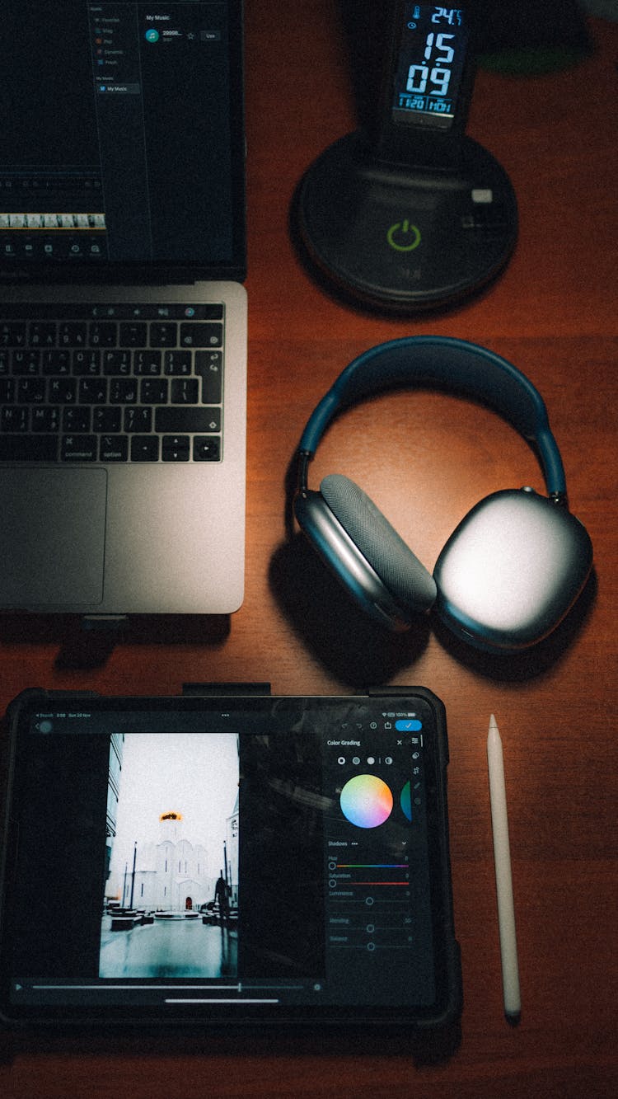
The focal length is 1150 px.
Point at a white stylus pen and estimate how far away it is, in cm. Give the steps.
Position in the image: (503, 874)
Endpoints: (492, 713), (514, 1021)
Size in the image = sqrt((514 - 492)^2 + (1021 - 713)^2) = 309 px
Physical size ≈ 17.0 cm
Distance from the camera = focal length * physical size / size in the image = 1150 * 17.0 / 309 = 63.3 cm
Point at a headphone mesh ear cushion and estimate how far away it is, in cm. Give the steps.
Position in the image: (379, 543)
Endpoints: (328, 475), (428, 608)
Size in the image = sqrt((428 - 328)^2 + (608 - 475)^2) = 166 px
Physical size ≈ 9.0 cm
Distance from the camera = focal length * physical size / size in the image = 1150 * 9.0 / 166 = 62.3 cm
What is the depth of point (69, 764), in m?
0.632
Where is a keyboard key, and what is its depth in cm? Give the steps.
Position in the image: (187, 420)
Endpoints: (155, 420), (220, 419)
Size in the image = sqrt((220 - 155)^2 + (420 - 419)^2) = 65 px
Physical size ≈ 3.8 cm
Distance from the camera = focal length * physical size / size in the image = 1150 * 3.8 / 65 = 67.2 cm
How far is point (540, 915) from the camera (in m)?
0.636
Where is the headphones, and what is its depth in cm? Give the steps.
Position in the image: (485, 547)
Endpoints: (360, 356), (531, 644)
Size in the image = sqrt((531 - 360)^2 + (644 - 356)^2) = 335 px
Physical size ≈ 18.9 cm
Distance from the camera = focal length * physical size / size in the image = 1150 * 18.9 / 335 = 64.9 cm
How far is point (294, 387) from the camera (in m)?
0.711
